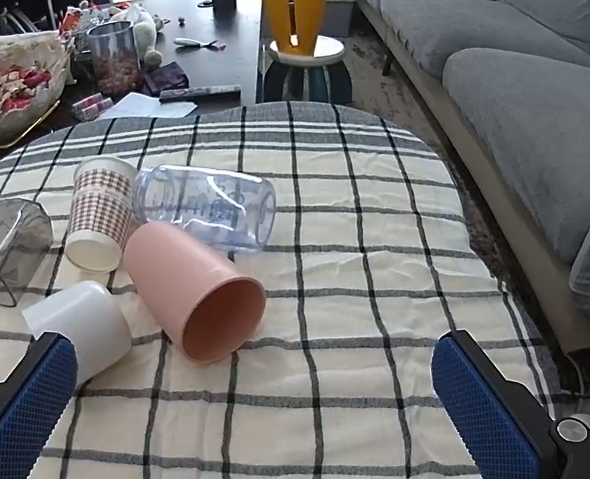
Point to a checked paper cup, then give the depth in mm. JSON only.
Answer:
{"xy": [98, 211], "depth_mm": 360}

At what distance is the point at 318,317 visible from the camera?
0.35 meters

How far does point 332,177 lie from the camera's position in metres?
0.48

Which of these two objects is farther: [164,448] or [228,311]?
[228,311]

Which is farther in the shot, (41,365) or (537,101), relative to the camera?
(537,101)

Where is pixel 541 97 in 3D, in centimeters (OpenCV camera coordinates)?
(53.6, -29.3, 82.4)

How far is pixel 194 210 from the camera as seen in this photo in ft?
1.20

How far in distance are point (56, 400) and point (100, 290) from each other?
216 millimetres

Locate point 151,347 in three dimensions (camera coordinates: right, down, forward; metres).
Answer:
(-0.109, 0.084, 0.325)

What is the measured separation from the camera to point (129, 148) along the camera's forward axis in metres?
0.52

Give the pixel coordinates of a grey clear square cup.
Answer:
(3,245)

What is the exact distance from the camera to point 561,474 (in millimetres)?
60

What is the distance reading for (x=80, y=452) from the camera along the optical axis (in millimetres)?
258

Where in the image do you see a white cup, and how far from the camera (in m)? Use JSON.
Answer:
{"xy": [84, 317], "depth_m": 0.277}

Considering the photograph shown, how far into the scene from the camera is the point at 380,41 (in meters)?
2.17

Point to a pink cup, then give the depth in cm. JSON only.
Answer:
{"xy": [192, 296], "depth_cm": 28.0}

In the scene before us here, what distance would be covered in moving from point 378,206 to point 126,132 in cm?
34.2

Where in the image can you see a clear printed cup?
[207, 206]

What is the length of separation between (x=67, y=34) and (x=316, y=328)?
96.6 cm

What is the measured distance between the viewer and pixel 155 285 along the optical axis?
0.31 m

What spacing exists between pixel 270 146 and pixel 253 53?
1.918ft

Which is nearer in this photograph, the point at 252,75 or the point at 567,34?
the point at 252,75
